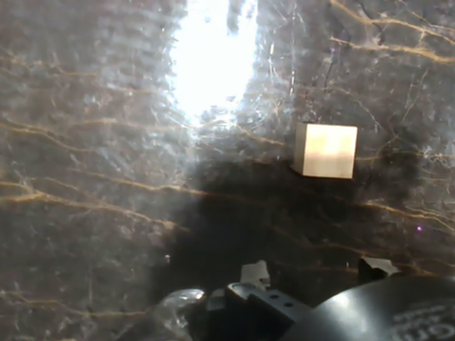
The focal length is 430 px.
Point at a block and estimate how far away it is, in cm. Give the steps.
Pixel: (325, 150)
Edges: (294, 148), (355, 153)
Span in the image = √((355 − 294)² + (153 − 148)²) = 61 px
Real span ≈ 3.6 cm
Depth = focal length × real span ÷ span in the image = 430 × 3.6 ÷ 61 = 25.4 cm
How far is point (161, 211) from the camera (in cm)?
27.6
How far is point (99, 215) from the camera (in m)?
0.27
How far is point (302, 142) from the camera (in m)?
0.25
